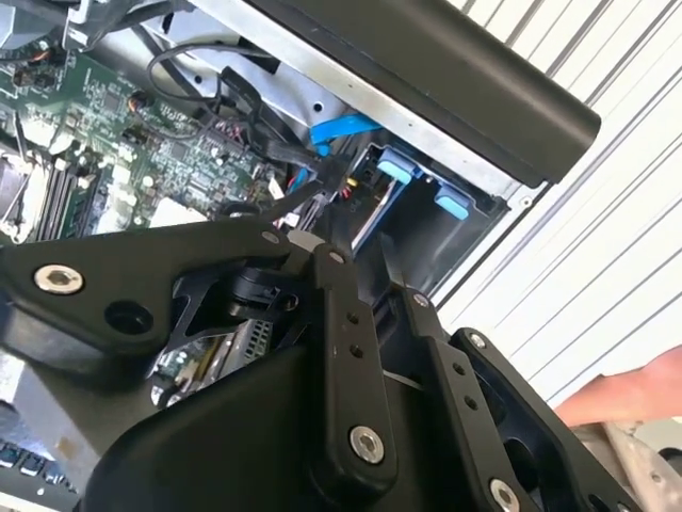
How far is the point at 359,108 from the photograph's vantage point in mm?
168

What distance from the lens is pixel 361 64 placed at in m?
0.160

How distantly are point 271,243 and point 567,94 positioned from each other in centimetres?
13.8

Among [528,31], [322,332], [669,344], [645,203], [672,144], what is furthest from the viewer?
[669,344]

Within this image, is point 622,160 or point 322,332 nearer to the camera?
point 322,332

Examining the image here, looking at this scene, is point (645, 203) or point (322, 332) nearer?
point (322, 332)

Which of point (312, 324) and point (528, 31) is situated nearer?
point (312, 324)

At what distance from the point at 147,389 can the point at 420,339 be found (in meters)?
0.063

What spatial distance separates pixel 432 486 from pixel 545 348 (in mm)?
406

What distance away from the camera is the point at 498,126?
16.7 centimetres

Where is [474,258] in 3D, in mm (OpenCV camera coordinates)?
(65, 2, 201)

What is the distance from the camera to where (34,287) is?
0.210 ft

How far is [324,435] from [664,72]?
362 mm

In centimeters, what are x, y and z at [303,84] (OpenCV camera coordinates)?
(-2.0, -9.3, 23.2)

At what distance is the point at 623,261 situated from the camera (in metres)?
0.367

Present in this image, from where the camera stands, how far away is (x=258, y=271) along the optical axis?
0.104m

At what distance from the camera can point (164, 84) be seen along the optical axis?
1.066ft

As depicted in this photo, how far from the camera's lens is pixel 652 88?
300mm

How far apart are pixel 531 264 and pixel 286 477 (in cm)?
36.3

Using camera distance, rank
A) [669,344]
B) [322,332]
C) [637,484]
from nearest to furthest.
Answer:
[322,332], [669,344], [637,484]

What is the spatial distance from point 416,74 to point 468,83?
21 mm

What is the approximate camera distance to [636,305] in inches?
15.38

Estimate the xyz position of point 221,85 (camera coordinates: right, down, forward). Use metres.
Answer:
(-0.087, -0.124, 0.309)
